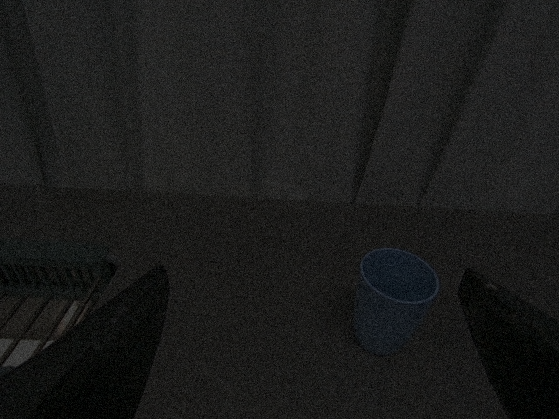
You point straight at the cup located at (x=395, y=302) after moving 99 mm right and 167 mm down.
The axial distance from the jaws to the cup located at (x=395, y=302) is 162 mm.
